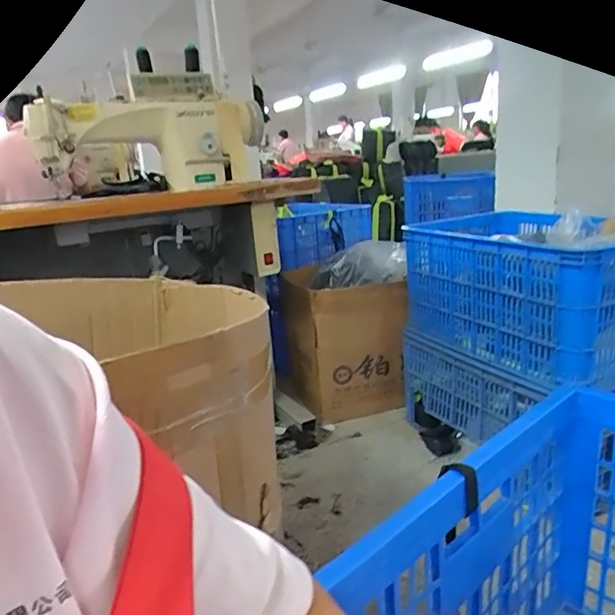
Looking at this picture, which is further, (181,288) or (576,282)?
(576,282)

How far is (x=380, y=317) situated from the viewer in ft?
4.816

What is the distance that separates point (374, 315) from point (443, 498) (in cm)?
87.1

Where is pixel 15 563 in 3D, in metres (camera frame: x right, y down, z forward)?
(-0.093, 0.082, 0.167)

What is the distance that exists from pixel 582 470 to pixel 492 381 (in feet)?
1.349

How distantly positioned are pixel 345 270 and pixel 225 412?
120.7cm

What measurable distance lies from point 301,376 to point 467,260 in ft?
2.256

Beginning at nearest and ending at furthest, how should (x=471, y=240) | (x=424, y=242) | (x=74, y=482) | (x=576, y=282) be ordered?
(x=74, y=482)
(x=576, y=282)
(x=471, y=240)
(x=424, y=242)

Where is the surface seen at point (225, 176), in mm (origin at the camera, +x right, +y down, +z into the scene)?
(-215, -345, 1378)

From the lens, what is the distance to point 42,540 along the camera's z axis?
0.566ft

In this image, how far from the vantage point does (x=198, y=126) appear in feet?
4.360

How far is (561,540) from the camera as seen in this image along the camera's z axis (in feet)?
2.876

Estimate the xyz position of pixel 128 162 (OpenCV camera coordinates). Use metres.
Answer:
(-0.929, -0.753, 2.716)

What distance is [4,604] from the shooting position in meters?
0.164

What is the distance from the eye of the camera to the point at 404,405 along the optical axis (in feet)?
5.335

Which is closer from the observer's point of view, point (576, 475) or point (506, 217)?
point (576, 475)

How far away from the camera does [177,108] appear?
1.285 m

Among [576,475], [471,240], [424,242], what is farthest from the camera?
[424,242]

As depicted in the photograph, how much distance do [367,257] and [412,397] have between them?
462 mm

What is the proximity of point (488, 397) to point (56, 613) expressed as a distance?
1203 millimetres

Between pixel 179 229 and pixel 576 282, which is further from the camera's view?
pixel 179 229

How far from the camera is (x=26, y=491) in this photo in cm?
17.2

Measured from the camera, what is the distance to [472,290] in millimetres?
1262
